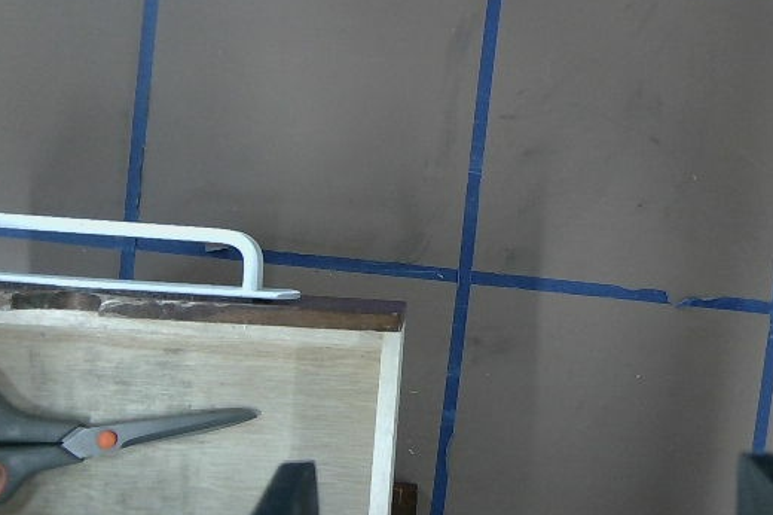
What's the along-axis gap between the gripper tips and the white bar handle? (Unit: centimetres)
18.4 cm.
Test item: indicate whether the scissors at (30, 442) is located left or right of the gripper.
Left.
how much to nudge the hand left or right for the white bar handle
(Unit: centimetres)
Left by 15.8 cm.
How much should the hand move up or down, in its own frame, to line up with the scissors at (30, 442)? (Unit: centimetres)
Down by 7.7 cm.
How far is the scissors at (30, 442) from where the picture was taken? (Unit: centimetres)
35.9 cm.
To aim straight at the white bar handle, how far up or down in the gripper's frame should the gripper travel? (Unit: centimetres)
Up by 3.6 cm.
